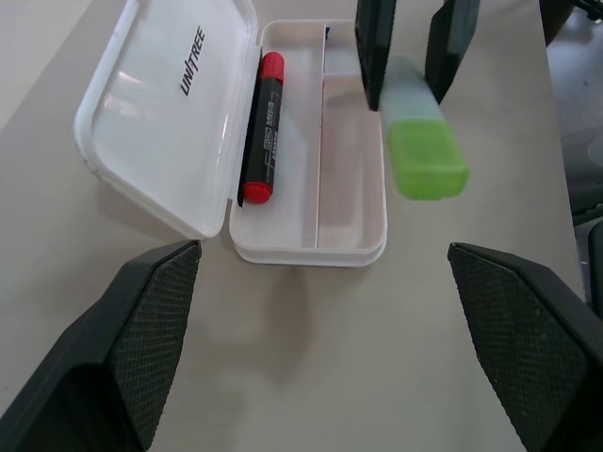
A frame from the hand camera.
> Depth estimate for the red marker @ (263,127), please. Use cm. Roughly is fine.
24 cm
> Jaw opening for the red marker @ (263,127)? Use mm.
15 mm
